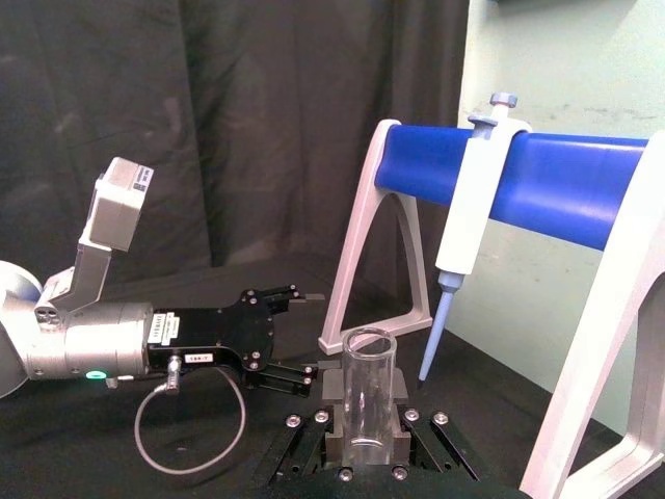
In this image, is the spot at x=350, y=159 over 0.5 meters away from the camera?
Yes.
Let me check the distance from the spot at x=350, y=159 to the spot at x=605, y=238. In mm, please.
Roughly 608 millimeters.
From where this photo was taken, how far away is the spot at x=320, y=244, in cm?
Roughly 87.2 centimeters.
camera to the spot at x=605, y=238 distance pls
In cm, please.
Roughly 24.9 centimeters.
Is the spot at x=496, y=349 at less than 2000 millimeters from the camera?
Yes.
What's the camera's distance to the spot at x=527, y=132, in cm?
Roughly 31.0 centimeters.
